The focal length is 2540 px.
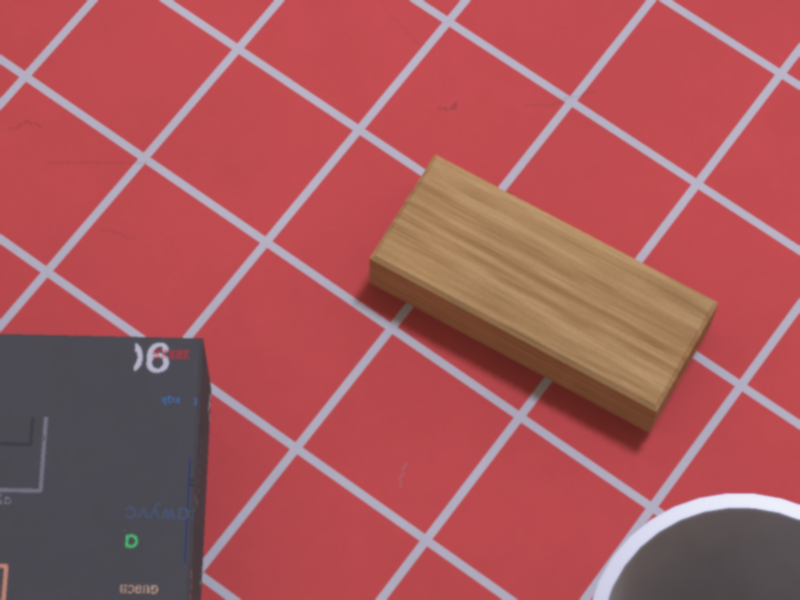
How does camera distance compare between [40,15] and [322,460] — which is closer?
[322,460]

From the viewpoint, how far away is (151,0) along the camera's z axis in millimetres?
693

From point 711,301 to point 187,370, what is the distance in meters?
0.14

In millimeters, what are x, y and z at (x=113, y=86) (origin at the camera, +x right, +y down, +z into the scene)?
(-77, -58, 683)

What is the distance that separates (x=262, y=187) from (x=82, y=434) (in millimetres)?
99

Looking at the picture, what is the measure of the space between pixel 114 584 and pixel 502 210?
14.2 cm

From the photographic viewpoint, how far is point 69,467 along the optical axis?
0.60 metres

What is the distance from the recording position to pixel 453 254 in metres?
0.65

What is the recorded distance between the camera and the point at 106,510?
599 mm

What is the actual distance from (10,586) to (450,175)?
0.16 metres

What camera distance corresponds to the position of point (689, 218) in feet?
2.20

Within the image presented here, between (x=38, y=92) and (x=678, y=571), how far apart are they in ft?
0.76

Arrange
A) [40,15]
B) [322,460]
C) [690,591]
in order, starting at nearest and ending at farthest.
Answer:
[690,591], [322,460], [40,15]

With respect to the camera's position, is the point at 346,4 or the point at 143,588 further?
the point at 346,4

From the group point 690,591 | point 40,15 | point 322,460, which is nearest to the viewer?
point 690,591

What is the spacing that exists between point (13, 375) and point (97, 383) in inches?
0.80

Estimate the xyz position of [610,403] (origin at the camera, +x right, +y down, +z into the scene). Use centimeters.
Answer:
(5.3, 2.6, 64.4)

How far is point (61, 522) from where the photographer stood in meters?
0.60

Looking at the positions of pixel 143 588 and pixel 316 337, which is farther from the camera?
pixel 316 337

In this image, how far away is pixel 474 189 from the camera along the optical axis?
0.65 meters

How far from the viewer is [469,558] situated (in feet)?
2.08

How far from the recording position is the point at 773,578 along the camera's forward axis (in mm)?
562

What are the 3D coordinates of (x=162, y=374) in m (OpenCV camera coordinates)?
(-0.057, 0.018, 0.612)
